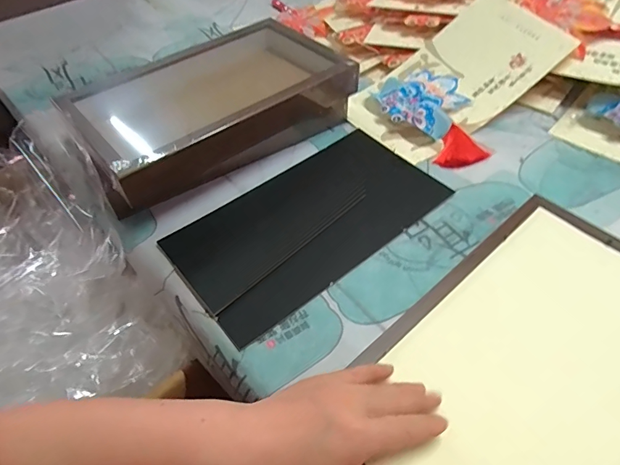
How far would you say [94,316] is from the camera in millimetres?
581

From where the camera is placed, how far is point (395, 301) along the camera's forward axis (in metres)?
0.439

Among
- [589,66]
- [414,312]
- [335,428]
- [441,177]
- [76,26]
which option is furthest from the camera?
[76,26]

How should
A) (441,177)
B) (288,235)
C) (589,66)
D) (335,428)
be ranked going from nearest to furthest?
(335,428)
(288,235)
(441,177)
(589,66)

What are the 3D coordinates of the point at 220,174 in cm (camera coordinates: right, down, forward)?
(-11.8, -7.6, 56.1)

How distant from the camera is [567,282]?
409mm

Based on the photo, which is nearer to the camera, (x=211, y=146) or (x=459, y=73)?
(x=211, y=146)

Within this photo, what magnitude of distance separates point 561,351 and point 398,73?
1.587ft

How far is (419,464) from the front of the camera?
0.304 m

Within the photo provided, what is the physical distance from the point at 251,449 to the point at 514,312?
262mm

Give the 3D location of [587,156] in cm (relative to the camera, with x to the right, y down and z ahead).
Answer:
(37.6, -10.2, 58.7)

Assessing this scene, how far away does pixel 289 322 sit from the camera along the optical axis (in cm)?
42.4

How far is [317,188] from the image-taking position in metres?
0.532

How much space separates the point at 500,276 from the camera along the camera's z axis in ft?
1.347

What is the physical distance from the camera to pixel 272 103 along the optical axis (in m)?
0.521

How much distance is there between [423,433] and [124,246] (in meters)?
0.380

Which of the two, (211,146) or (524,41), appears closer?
(211,146)

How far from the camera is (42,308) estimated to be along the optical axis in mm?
546

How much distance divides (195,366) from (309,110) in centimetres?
35.5

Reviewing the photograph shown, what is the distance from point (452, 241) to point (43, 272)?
0.503m

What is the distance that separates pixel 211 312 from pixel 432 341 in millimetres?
214

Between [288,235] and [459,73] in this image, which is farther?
[459,73]

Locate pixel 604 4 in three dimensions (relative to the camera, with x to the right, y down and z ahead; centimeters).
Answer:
(45.0, -35.0, 66.3)
